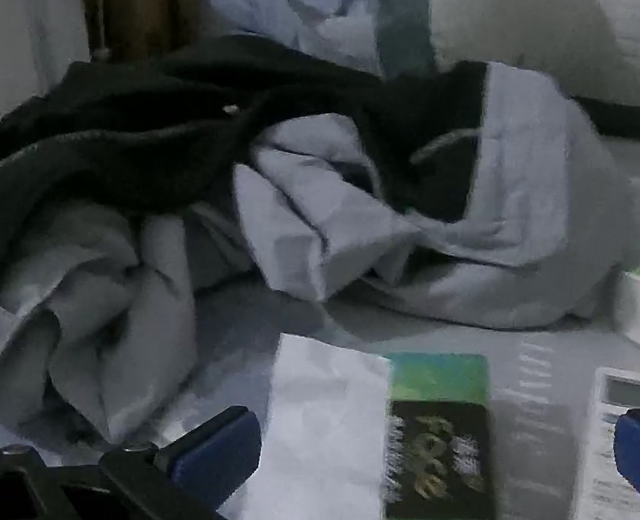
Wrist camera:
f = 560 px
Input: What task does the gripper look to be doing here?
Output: It looks like it's reaching toward the small items lying in front of the crumpled cloth, maybe to pick one up.
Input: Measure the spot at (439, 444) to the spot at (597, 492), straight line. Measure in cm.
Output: 8.3 cm
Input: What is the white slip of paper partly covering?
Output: the green and black packet
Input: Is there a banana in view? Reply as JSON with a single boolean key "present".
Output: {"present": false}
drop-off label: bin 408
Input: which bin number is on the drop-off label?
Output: bin 408
